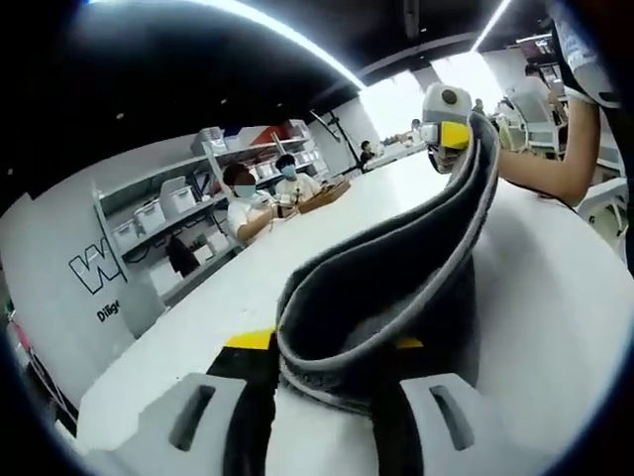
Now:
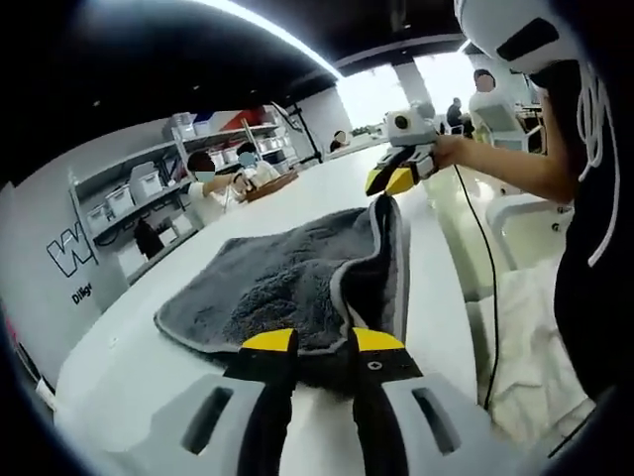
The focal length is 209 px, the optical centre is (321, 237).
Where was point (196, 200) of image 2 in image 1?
[234, 216]
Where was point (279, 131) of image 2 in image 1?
[308, 145]
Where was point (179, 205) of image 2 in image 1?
[213, 222]
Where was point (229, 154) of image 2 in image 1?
[262, 168]
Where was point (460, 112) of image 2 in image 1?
[483, 113]
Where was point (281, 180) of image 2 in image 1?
[339, 189]
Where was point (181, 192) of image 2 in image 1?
[216, 208]
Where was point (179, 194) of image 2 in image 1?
[213, 211]
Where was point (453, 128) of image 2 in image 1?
hidden
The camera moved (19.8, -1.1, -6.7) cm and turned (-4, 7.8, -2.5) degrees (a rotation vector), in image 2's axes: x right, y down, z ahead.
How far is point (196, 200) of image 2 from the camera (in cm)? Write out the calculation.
Same point in image 1: (234, 216)
Lens distortion: too large to triangulate
Depth ≈ 157.7 cm
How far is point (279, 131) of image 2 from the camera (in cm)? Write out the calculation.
Same point in image 1: (308, 145)
Lens distortion: too large to triangulate
Depth ≈ 466.3 cm
